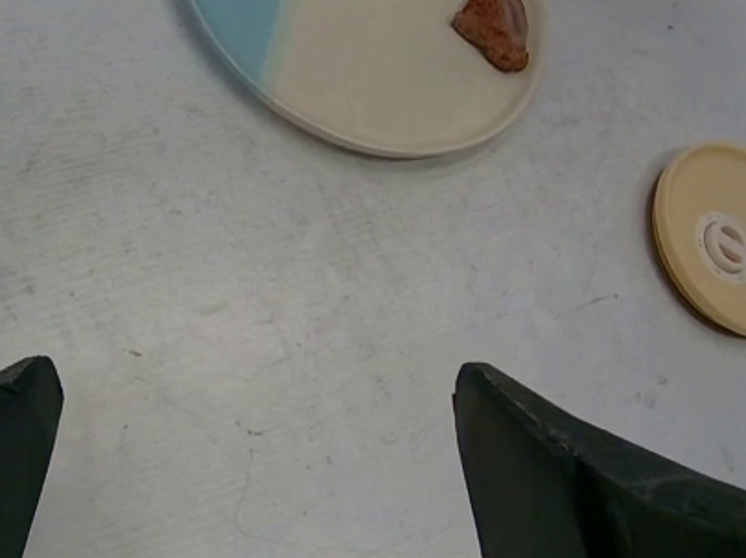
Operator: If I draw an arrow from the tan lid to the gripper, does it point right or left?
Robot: left
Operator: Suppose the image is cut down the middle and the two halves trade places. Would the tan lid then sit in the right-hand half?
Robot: no
